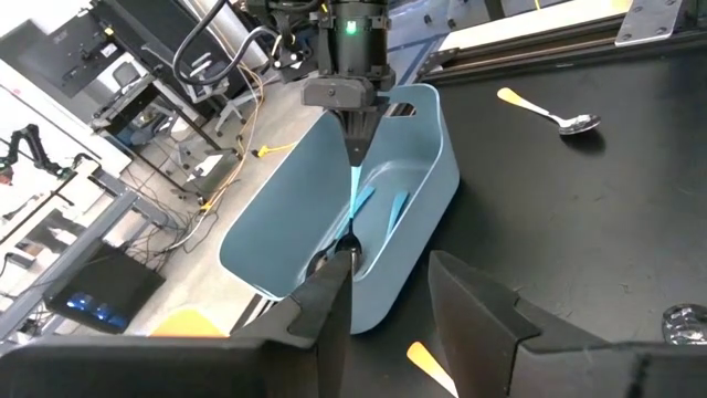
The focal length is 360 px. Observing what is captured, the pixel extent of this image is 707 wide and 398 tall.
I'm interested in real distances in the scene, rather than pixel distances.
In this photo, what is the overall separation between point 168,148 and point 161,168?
0.220 meters

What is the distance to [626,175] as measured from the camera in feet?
1.074

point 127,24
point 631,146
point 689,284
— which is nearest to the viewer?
point 689,284

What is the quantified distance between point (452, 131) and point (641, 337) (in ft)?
1.083

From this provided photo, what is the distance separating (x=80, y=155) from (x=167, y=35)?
4.647 ft

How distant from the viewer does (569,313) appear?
0.919ft

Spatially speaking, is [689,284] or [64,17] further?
[64,17]

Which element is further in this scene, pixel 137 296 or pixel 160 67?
pixel 160 67

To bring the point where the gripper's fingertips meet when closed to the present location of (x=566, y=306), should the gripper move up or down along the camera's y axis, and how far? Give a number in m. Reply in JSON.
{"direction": "down", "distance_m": 0.065}

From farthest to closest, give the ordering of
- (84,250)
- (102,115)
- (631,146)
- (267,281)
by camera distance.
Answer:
(102,115) > (84,250) > (267,281) > (631,146)

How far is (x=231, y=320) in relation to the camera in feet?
6.588

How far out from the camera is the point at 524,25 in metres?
0.568

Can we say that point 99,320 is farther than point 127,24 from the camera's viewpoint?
No

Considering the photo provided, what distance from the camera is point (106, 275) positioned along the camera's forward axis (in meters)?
2.614

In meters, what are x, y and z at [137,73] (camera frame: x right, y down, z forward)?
(-1.996, -1.174, 3.225)

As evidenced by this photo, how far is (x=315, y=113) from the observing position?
3226mm

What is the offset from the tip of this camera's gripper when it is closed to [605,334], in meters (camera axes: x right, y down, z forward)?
(0.172, 0.077, 0.149)

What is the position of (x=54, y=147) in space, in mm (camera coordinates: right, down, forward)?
(-2709, -492, 3172)

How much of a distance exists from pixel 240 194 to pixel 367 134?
2.823 meters

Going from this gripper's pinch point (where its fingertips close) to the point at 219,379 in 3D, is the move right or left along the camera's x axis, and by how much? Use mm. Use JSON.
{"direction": "left", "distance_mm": 24}

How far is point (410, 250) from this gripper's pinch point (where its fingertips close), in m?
0.258

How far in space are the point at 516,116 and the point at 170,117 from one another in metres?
3.895

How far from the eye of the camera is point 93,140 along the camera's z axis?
337.6cm

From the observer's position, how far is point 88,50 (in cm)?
307.0

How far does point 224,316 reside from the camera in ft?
6.749

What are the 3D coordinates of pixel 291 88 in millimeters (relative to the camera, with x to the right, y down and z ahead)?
(-741, -1281, 4033)

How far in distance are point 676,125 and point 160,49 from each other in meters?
3.962
